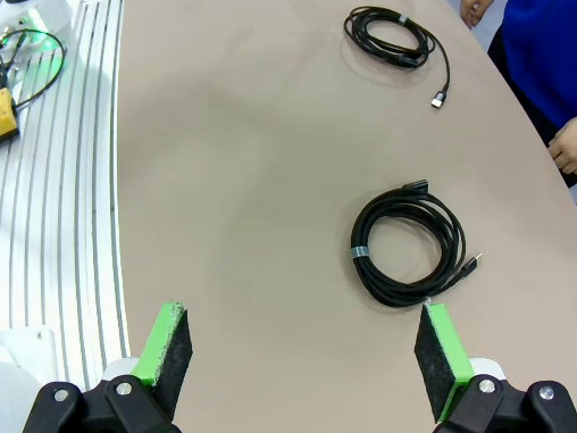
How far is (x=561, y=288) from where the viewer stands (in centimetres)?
43.0

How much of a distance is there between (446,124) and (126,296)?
457 mm

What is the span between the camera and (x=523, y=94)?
28.13 inches

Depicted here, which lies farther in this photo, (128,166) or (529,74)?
(529,74)

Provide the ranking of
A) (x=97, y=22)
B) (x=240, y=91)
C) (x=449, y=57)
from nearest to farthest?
1. (x=240, y=91)
2. (x=449, y=57)
3. (x=97, y=22)

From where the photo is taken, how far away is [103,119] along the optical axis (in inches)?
26.14

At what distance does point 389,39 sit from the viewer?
0.60 meters

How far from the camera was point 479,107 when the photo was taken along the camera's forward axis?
1.809 feet

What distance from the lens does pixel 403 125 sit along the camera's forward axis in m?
0.52

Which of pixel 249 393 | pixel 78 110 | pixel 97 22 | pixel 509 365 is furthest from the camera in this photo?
pixel 97 22

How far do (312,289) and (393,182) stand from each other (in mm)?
166

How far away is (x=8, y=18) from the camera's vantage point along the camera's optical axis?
66.0 centimetres

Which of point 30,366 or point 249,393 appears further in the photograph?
point 30,366

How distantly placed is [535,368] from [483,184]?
0.789 ft

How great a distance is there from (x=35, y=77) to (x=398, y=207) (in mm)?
752

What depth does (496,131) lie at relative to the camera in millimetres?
533

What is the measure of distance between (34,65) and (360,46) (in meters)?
0.68

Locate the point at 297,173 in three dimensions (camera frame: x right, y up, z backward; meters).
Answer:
(0.010, 0.050, -0.470)

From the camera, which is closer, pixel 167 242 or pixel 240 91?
pixel 167 242

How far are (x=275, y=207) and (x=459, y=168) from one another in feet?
0.80

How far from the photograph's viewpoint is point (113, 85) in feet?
2.30

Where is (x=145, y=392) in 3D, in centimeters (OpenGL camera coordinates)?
(-3.4, -4.2, -8.7)

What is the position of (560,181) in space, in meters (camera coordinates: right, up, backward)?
(0.397, 0.050, -0.504)
